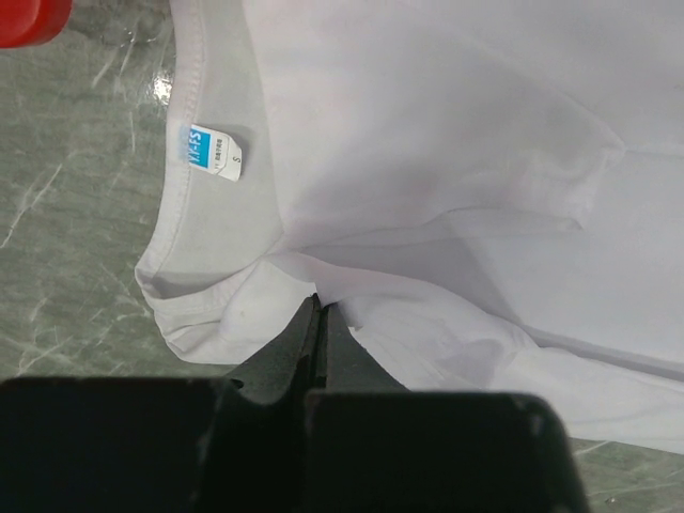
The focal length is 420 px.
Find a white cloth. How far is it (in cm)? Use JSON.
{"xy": [402, 128], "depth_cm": 20.1}
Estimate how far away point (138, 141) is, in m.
0.213
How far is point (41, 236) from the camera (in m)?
0.245
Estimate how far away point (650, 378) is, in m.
0.278
